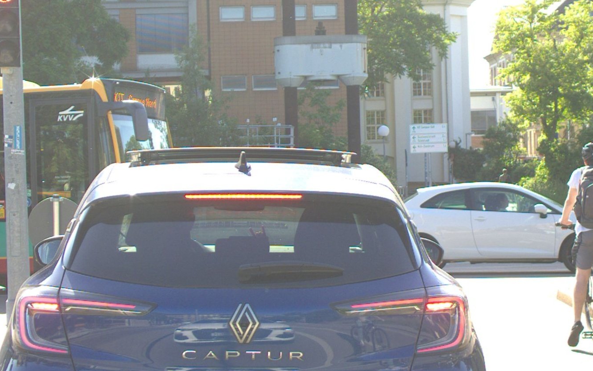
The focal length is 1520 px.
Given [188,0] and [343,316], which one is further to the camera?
[188,0]

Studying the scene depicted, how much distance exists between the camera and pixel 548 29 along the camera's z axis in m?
78.0

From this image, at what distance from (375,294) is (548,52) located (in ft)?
237

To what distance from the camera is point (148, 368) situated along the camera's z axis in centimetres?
488

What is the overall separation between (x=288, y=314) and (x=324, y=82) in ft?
205

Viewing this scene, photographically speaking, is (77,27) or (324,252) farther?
(77,27)

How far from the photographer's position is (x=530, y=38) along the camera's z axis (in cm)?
7887

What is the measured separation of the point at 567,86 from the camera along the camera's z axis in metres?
76.5

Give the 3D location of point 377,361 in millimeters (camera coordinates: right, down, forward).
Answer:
(261, 566, 4913)

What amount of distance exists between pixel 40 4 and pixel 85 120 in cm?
4295

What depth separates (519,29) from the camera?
79143 mm

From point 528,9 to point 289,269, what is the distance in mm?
75202

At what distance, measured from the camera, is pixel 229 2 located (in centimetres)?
7950

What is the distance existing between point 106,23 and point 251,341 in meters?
51.0

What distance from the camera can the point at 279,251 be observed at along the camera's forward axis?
493 centimetres

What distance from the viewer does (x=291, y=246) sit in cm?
499

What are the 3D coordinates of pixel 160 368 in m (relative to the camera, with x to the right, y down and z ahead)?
(-0.44, 0.58, 4.87)

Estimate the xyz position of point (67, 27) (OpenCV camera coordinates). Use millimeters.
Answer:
(-8068, -5525, 53541)

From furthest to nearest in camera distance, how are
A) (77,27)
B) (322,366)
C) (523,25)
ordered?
(523,25), (77,27), (322,366)

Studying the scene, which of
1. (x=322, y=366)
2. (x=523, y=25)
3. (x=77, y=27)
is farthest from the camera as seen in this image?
(x=523, y=25)

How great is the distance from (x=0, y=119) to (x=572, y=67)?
58.0m

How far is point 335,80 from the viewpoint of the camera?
221ft

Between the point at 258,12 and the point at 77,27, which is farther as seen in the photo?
the point at 258,12
